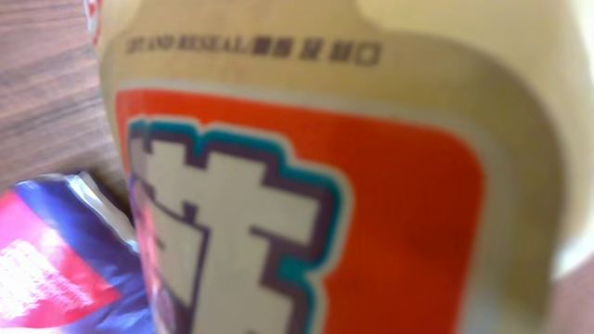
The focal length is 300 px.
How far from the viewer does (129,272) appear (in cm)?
14.5

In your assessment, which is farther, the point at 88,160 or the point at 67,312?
the point at 88,160

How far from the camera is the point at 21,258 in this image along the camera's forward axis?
0.416ft

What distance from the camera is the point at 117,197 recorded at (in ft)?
0.580

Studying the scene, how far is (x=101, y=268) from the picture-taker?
0.139 m

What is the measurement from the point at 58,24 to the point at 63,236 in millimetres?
111

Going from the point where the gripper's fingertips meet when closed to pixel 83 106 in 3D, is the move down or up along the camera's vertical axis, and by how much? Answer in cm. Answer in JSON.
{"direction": "up", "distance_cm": 6.8}

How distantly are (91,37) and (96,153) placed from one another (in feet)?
0.208

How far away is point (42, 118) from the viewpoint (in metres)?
0.162

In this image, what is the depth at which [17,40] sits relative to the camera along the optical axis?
0.154 meters

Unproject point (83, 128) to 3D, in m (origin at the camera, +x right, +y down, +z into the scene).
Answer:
(-0.121, -0.022, 0.167)

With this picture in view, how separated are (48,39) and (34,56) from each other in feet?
0.037

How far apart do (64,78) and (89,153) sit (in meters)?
0.042

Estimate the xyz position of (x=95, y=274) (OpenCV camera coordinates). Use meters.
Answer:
(-0.093, 0.049, 0.137)

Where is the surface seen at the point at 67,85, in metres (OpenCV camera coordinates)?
(-0.126, -0.045, 0.162)

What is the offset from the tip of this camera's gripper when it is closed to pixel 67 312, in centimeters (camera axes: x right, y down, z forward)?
(-10.1, 3.0, 3.6)

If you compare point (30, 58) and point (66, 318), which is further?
point (30, 58)

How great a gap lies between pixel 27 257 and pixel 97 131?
73mm

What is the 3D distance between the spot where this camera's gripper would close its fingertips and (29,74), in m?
0.175

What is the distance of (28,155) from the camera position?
16.2 centimetres

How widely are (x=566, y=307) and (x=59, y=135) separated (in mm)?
460

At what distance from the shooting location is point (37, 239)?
0.425ft

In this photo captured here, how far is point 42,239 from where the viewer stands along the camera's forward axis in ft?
0.427
